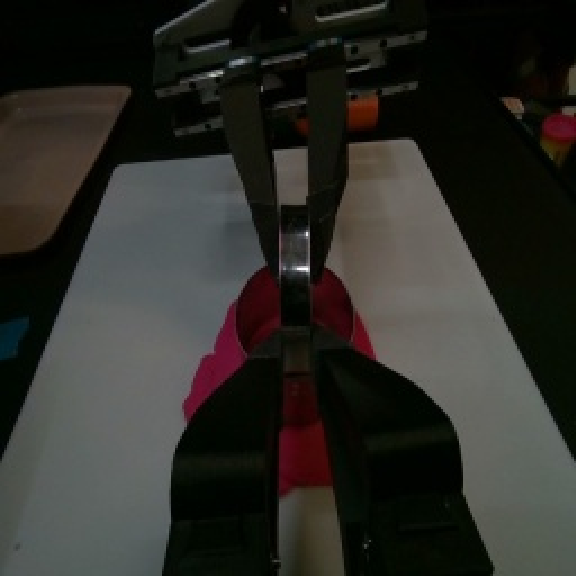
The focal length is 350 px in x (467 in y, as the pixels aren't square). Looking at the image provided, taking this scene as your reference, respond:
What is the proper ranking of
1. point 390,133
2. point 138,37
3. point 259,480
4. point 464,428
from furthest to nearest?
point 138,37 > point 390,133 > point 464,428 > point 259,480

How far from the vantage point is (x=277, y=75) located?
176 mm

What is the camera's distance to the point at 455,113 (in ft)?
1.15

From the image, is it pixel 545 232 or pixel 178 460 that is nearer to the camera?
pixel 178 460

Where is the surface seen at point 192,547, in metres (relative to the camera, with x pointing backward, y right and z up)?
(-0.066, -0.019, -0.037)

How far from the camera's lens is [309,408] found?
153 mm

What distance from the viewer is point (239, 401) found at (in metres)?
0.09

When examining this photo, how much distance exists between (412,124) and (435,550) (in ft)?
1.08

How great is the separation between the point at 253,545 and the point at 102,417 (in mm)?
142

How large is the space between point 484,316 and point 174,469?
19.5 centimetres

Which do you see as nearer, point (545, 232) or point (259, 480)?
point (259, 480)

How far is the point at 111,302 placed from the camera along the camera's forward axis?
0.22m

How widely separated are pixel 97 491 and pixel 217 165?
21.1 centimetres

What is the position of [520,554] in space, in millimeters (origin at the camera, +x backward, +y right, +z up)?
(-139, 92, -79)

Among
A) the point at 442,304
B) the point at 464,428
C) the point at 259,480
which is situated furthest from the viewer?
the point at 442,304

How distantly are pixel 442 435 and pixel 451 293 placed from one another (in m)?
0.16

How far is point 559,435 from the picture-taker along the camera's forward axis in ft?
0.54

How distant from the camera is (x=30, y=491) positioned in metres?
0.16

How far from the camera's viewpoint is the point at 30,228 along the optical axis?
0.878ft

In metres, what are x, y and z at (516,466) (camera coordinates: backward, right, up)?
(-0.158, 0.103, -0.060)

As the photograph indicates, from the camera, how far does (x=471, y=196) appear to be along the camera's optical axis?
0.27 m

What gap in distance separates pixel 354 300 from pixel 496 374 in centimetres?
8.2

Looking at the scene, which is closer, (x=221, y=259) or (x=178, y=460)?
(x=178, y=460)
